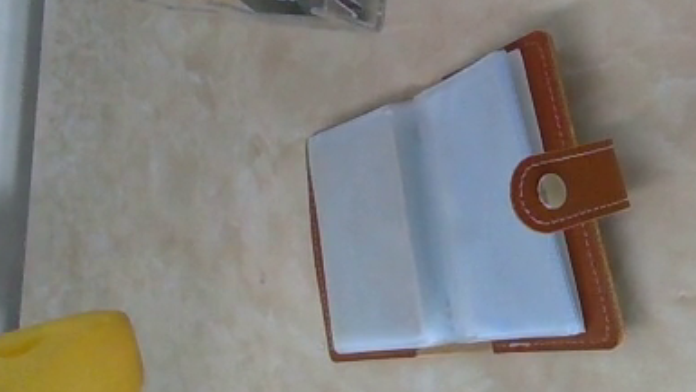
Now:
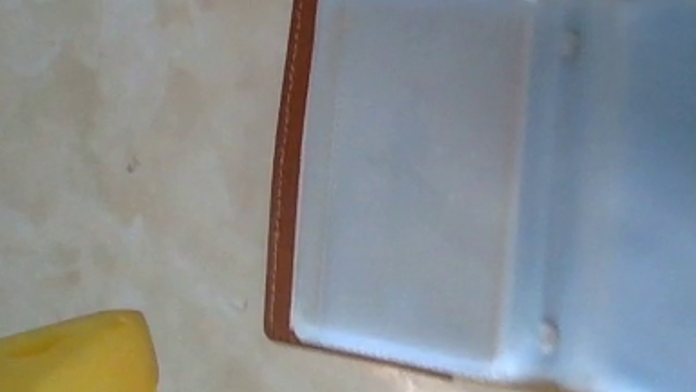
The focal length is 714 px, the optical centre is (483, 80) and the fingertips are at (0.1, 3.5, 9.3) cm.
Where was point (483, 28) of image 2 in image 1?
[373, 135]
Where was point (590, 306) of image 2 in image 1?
[460, 285]
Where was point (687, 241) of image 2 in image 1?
[487, 226]
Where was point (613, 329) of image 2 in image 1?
[470, 294]
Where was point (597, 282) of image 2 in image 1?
[459, 269]
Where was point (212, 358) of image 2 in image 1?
[316, 385]
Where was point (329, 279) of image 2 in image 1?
[344, 311]
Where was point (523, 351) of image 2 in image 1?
[436, 325]
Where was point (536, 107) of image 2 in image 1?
[405, 172]
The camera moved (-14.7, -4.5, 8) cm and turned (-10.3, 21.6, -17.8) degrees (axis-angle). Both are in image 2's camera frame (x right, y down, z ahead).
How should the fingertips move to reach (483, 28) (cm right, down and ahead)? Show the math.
Same point in image 1: (373, 135)
Lens distortion: small
Corrected for the turn = (373, 135) rotated by (10.3, -21.6, 17.8) degrees = (74, -83)
Parallax in x = 74 - 483 = -409 px
Pixels from centre = 74 - 483 = -409 px
Depth = (focal length · move right - pixels from centre · move ahead) / parallax = (714 · (-14.7) - (-409) · 8) / (-409) = (-10495.8 - (-3272)) / (-409) = -7223.8 / (-409) = 17.7 cm
Right of the camera = (x - centre x) · depth / focal length = (483 - 483) · 17.7 / 714 = 0.0 cm
Down from the camera = (y - centre y) · depth / focal length = (28 - 80) · 17.7 / 714 = -1.3 cm
From the fingertips = (right, down, depth) - fingertips = (0.0, -1.3, 17.7) - (0.1, 3.5, 9.3) = (-0.1, -4.8, 8.4) cm
Between the fingers? no
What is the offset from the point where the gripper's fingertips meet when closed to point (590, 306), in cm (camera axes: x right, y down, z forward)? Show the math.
Same point in image 1: (460, 285)
Lens distortion: small
Corrected for the turn = (460, 285) rotated by (10.3, -21.6, 17.8) degrees = (135, 104)
Parallax in x = 135 - 590 = -455 px
Pixels from centre = 135 - 483 = -348 px
Depth = (focal length · move right - pixels from centre · move ahead) / parallax = (714 · (-14.7) - (-348) · 8) / (-455) = (-10495.8 - (-2784)) / (-455) = -7711.8 / (-455) = 16.9 cm
Right of the camera = (x - centre x) · depth / focal length = (590 - 483) · 16.9 / 714 = 2.5 cm
Down from the camera = (y - centre y) · depth / focal length = (306 - 80) · 16.9 / 714 = 5.3 cm
From the fingertips = (right, down, depth) - fingertips = (2.5, 5.3, 16.9) - (0.1, 3.5, 9.3) = (2.4, 1.8, 7.6) cm
Between the fingers? no
